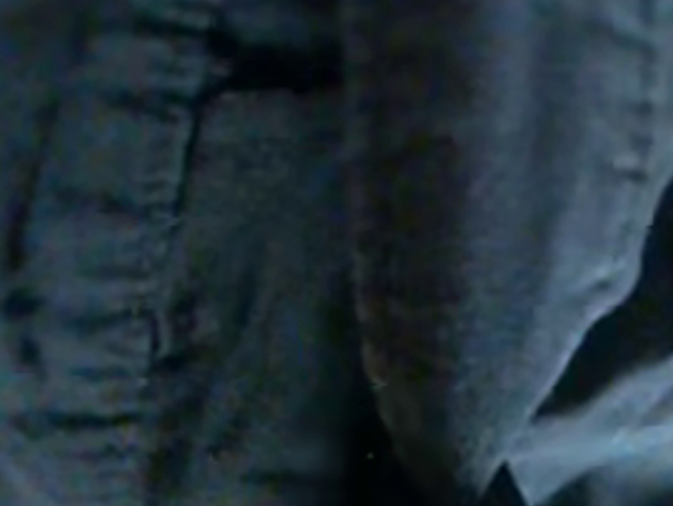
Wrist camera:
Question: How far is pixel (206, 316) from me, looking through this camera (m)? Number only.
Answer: 0.119

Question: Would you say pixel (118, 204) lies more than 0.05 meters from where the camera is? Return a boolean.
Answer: True

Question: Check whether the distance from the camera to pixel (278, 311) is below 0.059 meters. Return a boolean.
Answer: False

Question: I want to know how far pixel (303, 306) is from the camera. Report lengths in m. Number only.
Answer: 0.118

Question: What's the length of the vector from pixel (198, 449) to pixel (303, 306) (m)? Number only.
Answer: 0.026

